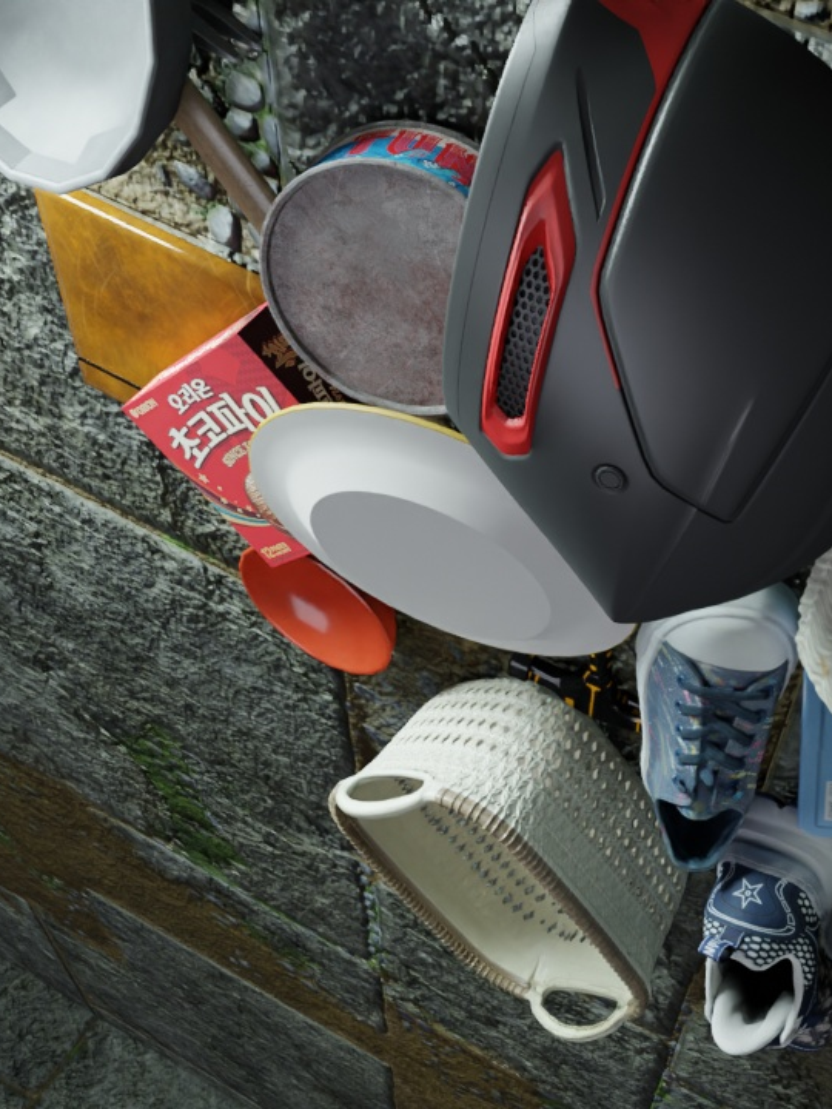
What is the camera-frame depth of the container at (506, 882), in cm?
96.3
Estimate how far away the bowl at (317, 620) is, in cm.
96.0
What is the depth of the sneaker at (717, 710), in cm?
78.9
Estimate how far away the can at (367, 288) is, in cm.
65.4
